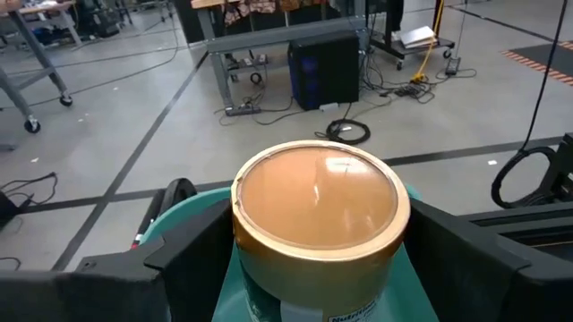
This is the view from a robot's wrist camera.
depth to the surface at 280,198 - 3.8 in
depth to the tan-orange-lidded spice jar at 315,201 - 3.8 in
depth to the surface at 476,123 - 71.1 in
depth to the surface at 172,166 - 75.7 in
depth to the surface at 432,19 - 114.2 in
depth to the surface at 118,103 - 116.7 in
